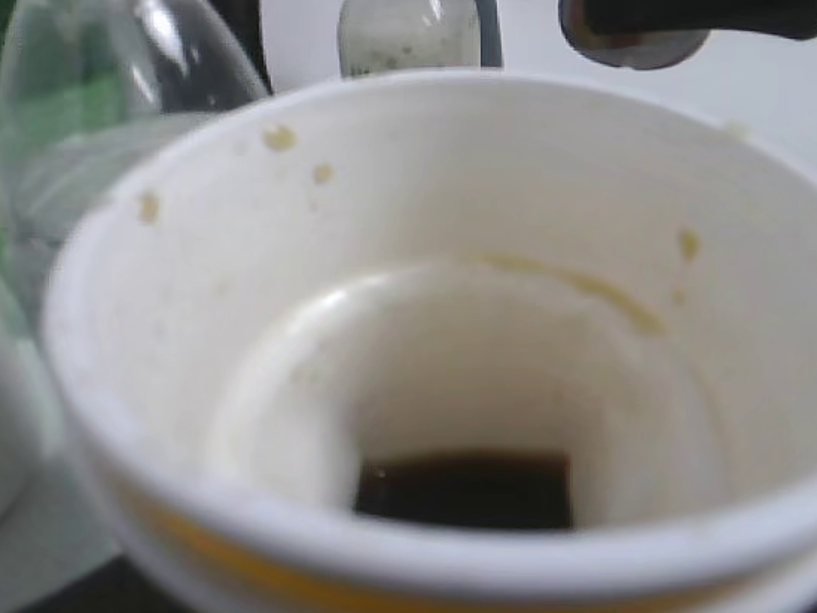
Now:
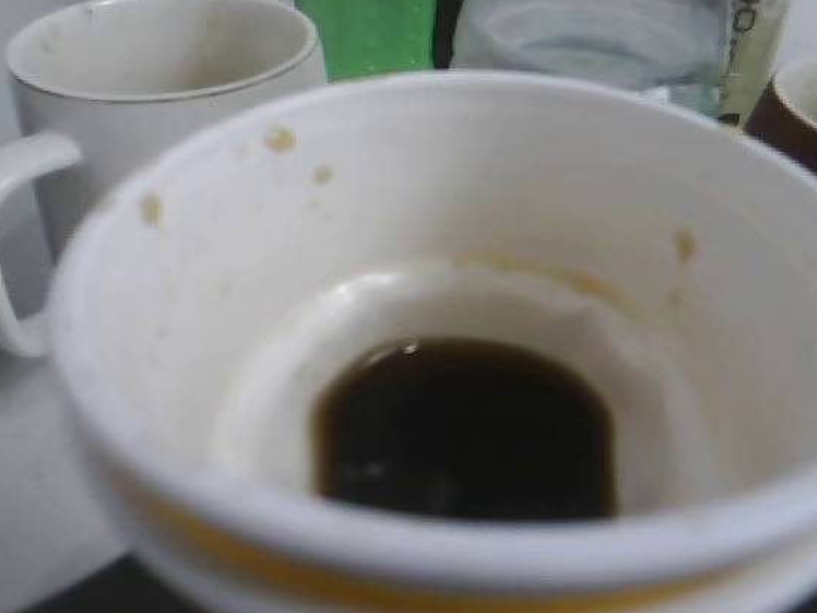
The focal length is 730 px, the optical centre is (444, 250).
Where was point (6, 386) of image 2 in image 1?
out of view
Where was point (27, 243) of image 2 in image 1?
out of view
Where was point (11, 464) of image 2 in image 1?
out of view
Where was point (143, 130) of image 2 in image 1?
out of view
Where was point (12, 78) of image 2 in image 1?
out of view
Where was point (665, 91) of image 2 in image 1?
hidden
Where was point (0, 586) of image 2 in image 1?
out of view
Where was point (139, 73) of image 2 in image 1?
out of view
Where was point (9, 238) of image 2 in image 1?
out of view
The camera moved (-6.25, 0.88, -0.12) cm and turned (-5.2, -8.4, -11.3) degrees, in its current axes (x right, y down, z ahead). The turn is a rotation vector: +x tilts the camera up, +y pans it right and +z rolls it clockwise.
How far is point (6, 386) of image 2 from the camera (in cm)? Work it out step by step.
Same point in image 1: out of view, so can't triangulate
Depth by eye: about 20.6 cm
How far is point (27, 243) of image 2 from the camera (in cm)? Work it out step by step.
Same point in image 1: out of view, so can't triangulate
Depth by eye: about 26.1 cm
